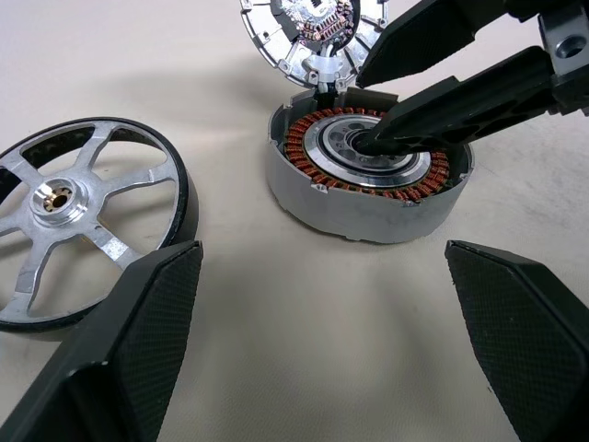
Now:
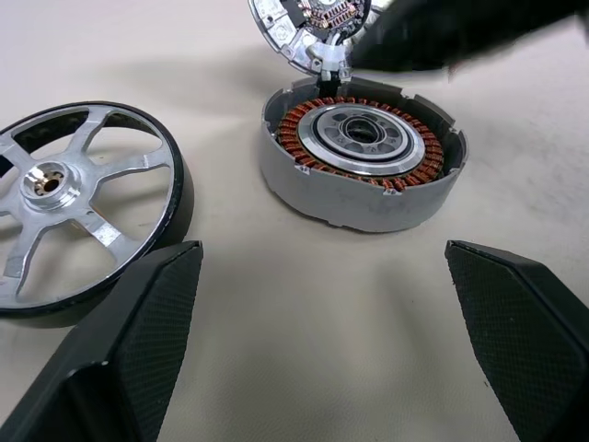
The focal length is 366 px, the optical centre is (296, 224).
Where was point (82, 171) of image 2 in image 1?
[89, 187]
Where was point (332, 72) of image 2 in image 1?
[329, 83]
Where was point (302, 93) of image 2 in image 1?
[301, 107]
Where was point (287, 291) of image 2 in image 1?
[293, 301]
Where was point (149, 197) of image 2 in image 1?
[154, 209]
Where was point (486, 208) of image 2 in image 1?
[488, 214]
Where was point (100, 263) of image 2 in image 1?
[109, 277]
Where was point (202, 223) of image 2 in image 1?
[207, 234]
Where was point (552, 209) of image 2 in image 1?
[554, 213]
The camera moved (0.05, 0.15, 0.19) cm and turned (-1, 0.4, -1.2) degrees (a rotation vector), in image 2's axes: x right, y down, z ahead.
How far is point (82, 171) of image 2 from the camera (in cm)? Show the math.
Same point in image 1: (89, 187)
Lens distortion: small
Without the rotation = (89, 187) rotated by (1, -0.4, 1.2) degrees = (86, 176)
Disparity in y = 176 - 171 = 5 px, too small to triangulate
Depth by eye ≈ 13.0 cm
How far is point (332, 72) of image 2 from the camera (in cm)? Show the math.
Same point in image 1: (329, 83)
Lens distortion: small
Without the rotation = (329, 83) rotated by (1, -0.4, 1.2) degrees = (330, 76)
Disparity in y = 76 - 72 = 4 px, too small to triangulate
Depth by eye ≈ 18.4 cm
